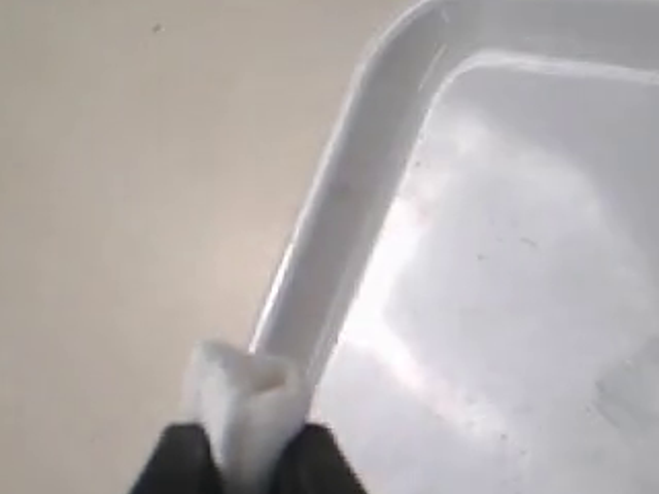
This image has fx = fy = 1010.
deeper of the surface at (x=136, y=178) and the surface at (x=307, y=336) ... The surface at (x=136, y=178).
lens-to-surface at (x=206, y=336) distance ... 27.4 centimeters.
distance camera to the surface at (x=50, y=318) ... 32.2 centimeters.
the surface at (x=398, y=7) distance from lens ... 26.4 centimeters.
the surface at (x=250, y=443) observed depth ... 10.7 centimeters.
viewer distance to the surface at (x=635, y=215) ... 20.5 centimeters.
the surface at (x=307, y=336)–the surface at (x=50, y=318) distance ... 11.3 centimeters.
dist the surface at (x=635, y=215) to the surface at (x=398, y=7) ... 9.1 centimeters.
